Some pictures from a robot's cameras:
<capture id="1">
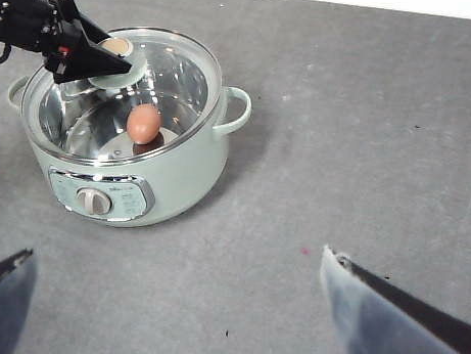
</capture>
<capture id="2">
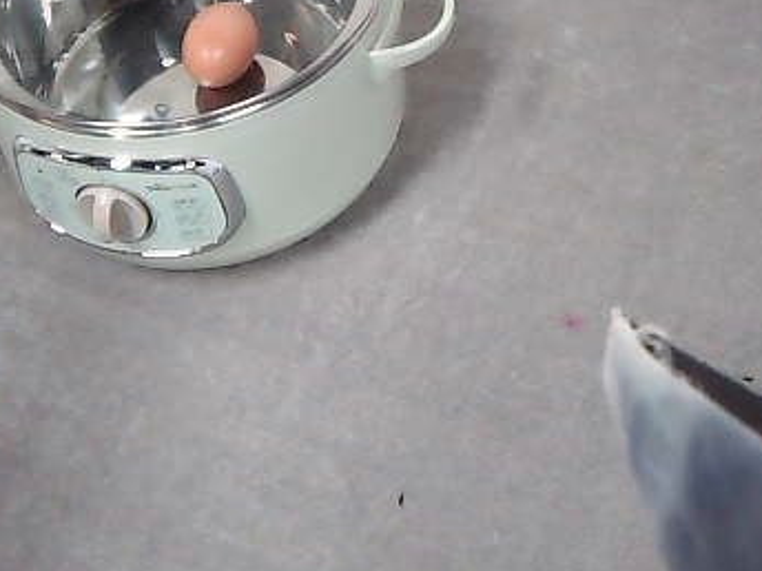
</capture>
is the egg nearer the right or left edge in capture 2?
left
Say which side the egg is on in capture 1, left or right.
left
